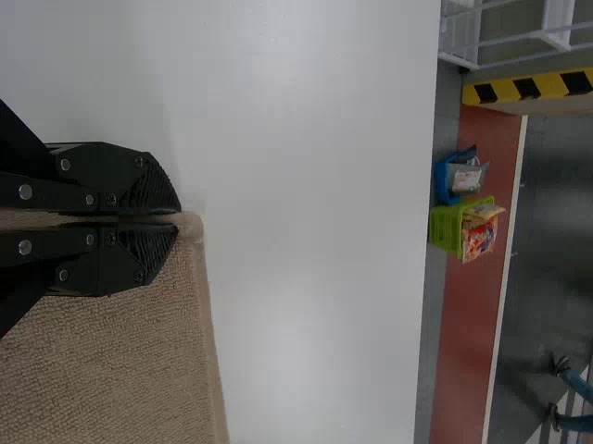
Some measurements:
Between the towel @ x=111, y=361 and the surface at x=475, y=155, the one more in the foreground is the towel @ x=111, y=361.
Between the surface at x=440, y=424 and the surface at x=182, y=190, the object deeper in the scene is the surface at x=440, y=424.
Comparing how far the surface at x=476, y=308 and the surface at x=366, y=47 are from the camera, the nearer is the surface at x=366, y=47.
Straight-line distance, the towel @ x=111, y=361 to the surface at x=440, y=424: 2.698m.
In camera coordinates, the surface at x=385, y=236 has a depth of 0.334m.
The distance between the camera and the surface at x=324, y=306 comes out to 0.298m.
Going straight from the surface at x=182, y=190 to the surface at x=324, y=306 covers 0.153m.
